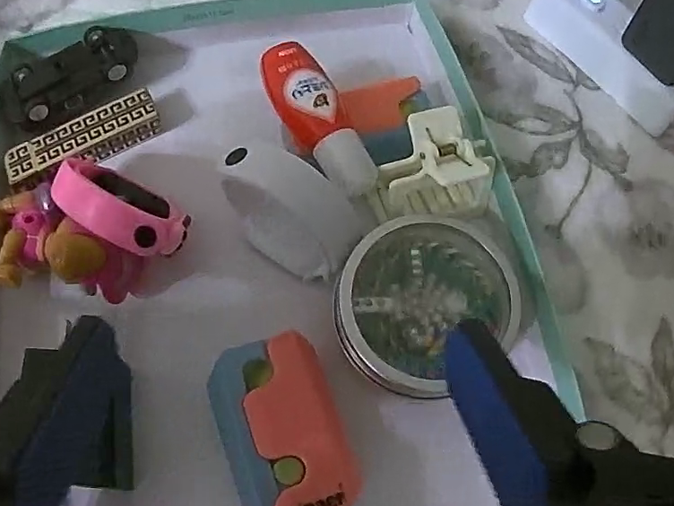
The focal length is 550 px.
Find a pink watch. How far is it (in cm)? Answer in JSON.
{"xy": [115, 213], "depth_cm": 19.0}
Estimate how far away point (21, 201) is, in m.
0.22
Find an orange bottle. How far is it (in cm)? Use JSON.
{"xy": [307, 103], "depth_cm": 21.8}
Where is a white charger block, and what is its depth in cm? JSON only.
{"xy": [608, 45], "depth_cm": 26.4}
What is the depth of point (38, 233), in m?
0.21
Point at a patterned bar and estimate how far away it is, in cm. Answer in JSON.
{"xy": [88, 135], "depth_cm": 24.5}
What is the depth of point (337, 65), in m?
0.28
